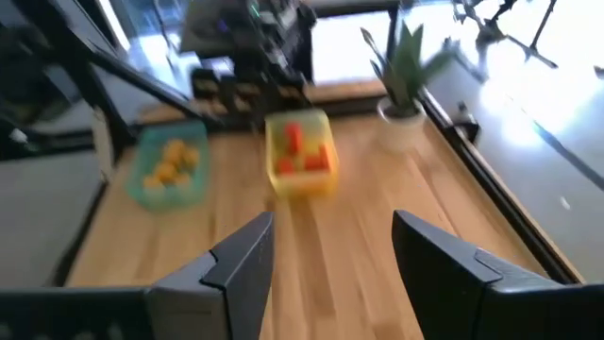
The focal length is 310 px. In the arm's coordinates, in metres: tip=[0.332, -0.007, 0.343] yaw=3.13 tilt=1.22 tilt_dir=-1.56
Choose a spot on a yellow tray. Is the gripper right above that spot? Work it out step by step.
Yellow tray: at (300, 182)
Spot straight below the gripper: below the image
Offset right in the image ≈ -0.039 m
Offset up in the image ≈ 0.328 m
Image right, in the arm's axes = (cos(yaw), sin(yaw)) = (cos(3.13), sin(3.13)) = (-1.000, 0.012)
Image up, in the arm's axes = (-sin(yaw), cos(yaw)) = (-0.012, -1.000)
Move = offset right * image right + offset up * image up = -0.039 * (-1.000, 0.012) + 0.328 * (-0.012, -1.000) = (0.035, -0.328) m
Goal = tip + move = (0.332, -0.007) + (0.035, -0.328) = (0.367, -0.335) m
Distance to move = sqrt(0.035^2 + (-0.328)^2) = 0.330 m
Lined up (within 0.02 m)? 0.330 >= 0.02, so no
